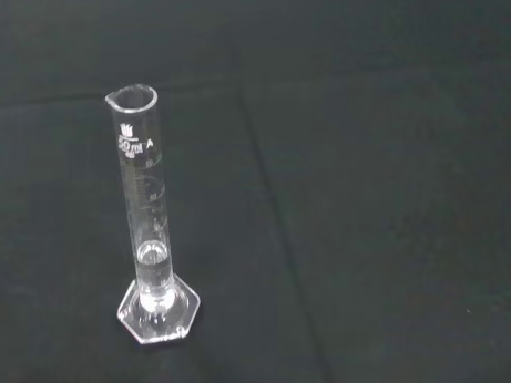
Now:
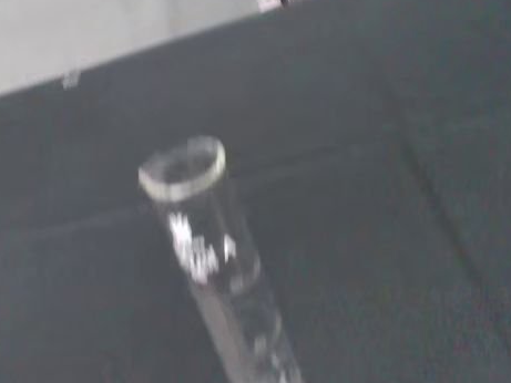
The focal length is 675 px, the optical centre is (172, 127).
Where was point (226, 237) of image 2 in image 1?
[149, 137]
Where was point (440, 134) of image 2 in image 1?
[263, 89]
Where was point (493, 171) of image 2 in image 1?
[291, 119]
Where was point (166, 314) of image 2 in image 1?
[58, 187]
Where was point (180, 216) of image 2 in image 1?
[127, 122]
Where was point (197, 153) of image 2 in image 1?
[139, 88]
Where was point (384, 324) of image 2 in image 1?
[207, 207]
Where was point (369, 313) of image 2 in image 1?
[199, 200]
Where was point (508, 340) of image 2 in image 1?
[279, 222]
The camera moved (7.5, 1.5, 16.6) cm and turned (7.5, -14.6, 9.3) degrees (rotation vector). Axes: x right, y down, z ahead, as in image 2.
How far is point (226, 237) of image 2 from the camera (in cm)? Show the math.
In image 1: (149, 137)
Lens distortion: small
Without the rotation = (149, 137) rotated by (-7.5, 14.6, -9.3) degrees = (333, 217)
Parallax in x = 333 − 226 = 107 px
Pixels from centre = 333 − 172 = 161 px
Depth = (focal length × move right − pixels from centre × move ahead) ÷ parallax = (675 × 7.5 − 161 × 16.6) ÷ 107 = (5062.5 − 2672.6) ÷ 107 = 2389.9 ÷ 107 = 22.3 cm
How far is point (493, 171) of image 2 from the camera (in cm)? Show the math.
In image 1: (291, 119)
Lens distortion: small
Without the rotation = (291, 119) rotated by (-7.5, 14.6, -9.3) degrees = (486, 175)
Parallax in x = 486 − 493 = -7 px, too small to triangulate
Estimated depth ≈ 46.6 cm
